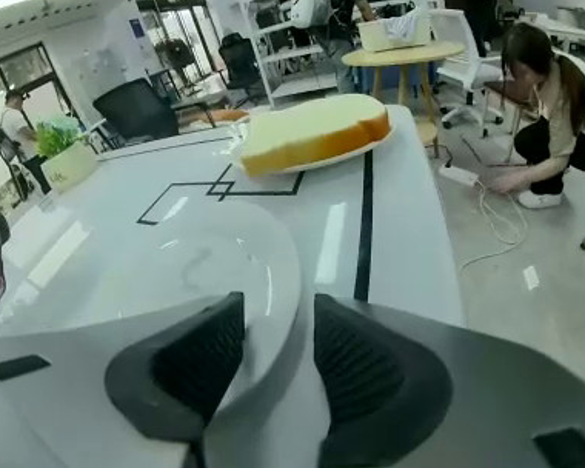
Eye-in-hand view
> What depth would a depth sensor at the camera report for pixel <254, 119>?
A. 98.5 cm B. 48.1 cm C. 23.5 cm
C
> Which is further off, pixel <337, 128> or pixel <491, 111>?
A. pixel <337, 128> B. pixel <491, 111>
B
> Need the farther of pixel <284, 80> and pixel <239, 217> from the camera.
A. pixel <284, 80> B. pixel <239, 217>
A
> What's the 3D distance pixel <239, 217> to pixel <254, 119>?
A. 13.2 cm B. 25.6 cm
A
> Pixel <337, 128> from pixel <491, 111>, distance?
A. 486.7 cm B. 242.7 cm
B
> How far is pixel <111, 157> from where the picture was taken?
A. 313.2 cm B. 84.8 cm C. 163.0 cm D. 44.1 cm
D
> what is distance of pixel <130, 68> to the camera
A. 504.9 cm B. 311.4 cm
B
